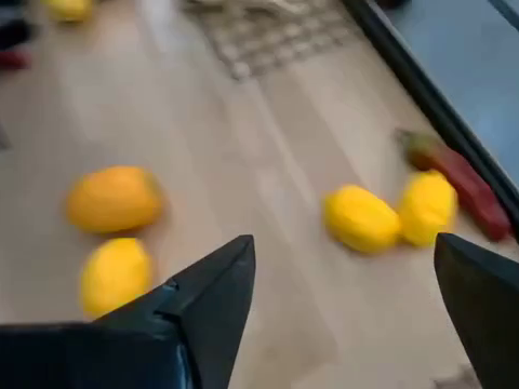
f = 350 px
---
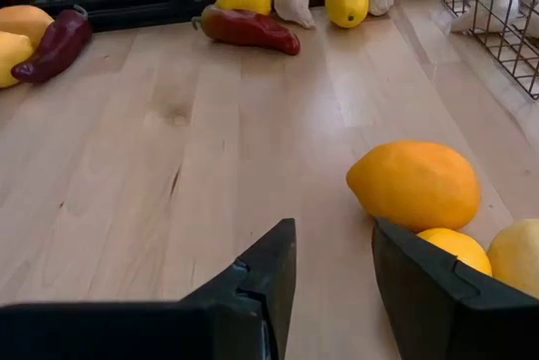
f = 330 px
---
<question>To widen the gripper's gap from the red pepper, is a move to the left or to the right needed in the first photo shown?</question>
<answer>Left</answer>
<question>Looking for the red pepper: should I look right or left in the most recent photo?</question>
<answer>Left</answer>
